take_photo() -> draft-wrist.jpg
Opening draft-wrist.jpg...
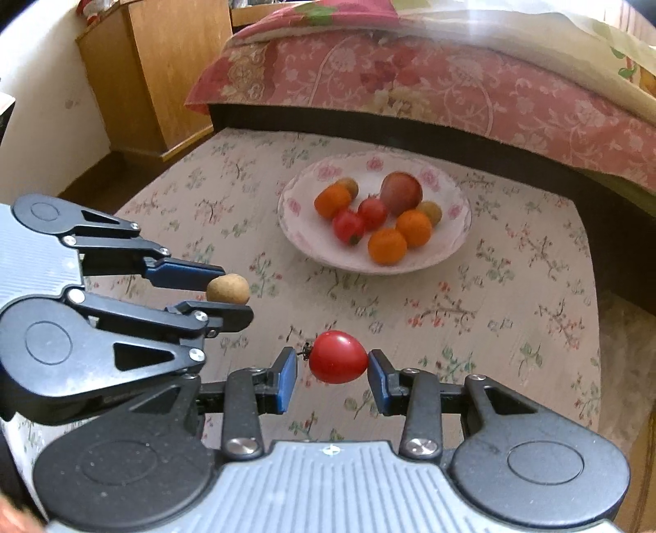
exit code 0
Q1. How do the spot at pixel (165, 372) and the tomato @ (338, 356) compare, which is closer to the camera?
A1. the spot at pixel (165, 372)

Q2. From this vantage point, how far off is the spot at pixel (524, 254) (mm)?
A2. approx. 263 mm

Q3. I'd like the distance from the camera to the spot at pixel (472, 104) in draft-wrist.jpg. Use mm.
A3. approx. 292 mm

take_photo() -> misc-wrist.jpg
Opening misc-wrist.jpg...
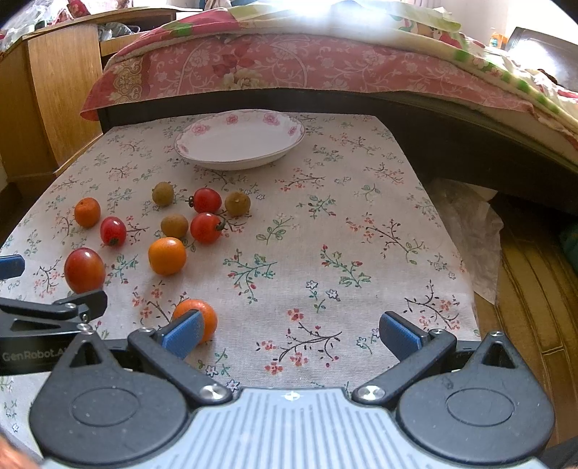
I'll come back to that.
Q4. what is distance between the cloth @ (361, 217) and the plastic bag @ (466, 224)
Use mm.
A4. approx. 561 mm

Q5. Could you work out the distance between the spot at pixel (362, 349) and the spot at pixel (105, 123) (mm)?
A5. approx. 662 mm

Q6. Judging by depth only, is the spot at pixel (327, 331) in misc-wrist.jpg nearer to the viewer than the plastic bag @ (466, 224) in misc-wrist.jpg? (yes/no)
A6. yes

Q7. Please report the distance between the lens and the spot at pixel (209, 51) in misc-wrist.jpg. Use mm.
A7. approx. 388 mm

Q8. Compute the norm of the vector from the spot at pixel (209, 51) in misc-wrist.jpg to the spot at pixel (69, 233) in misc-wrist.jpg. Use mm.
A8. approx. 401 mm

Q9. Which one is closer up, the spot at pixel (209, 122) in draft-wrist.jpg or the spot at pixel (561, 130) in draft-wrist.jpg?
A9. the spot at pixel (561, 130) in draft-wrist.jpg

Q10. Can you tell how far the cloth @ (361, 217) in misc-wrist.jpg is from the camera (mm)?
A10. approx. 276 mm

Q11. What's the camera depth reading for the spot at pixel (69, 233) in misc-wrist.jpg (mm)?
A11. approx. 247 mm

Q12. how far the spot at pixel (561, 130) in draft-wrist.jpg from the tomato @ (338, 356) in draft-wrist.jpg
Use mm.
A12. approx. 359 mm

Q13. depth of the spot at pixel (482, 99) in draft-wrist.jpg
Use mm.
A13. approx. 282 mm

